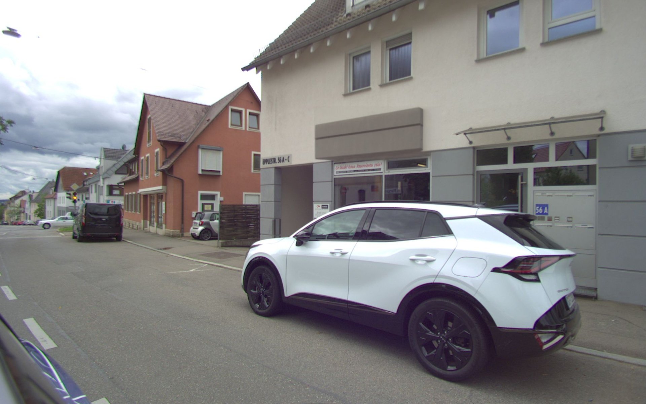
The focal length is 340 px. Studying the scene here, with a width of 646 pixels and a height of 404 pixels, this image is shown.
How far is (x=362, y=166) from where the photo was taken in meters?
8.87

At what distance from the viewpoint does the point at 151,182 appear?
23114mm

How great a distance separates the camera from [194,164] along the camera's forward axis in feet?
66.9

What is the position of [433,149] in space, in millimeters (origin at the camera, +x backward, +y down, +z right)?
(-7601, -1128, 2607)

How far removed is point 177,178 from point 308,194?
34.4ft

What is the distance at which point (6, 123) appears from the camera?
49.2 feet

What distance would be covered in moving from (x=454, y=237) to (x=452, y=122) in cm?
482

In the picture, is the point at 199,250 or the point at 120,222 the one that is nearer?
the point at 199,250

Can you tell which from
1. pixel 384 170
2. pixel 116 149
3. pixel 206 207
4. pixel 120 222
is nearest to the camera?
pixel 384 170

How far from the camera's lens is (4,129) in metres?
15.1

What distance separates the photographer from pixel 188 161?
20155 mm

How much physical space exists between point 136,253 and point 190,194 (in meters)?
8.06

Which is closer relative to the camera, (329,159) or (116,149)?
(329,159)

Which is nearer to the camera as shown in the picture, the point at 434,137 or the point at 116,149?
the point at 434,137

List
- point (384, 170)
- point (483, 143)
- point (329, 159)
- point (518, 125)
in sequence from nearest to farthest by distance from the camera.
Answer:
point (518, 125)
point (483, 143)
point (384, 170)
point (329, 159)

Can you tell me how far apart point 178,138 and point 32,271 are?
14243 millimetres

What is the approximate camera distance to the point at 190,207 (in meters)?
20.2

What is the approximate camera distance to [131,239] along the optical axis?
61.6 ft

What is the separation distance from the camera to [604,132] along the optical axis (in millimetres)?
5702

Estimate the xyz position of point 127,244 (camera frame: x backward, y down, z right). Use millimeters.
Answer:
(-16355, 2059, -9282)

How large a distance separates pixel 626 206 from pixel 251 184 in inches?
776

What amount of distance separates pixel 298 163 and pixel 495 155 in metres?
5.37

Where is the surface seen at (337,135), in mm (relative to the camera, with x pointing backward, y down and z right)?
(-9217, -1753, 551)
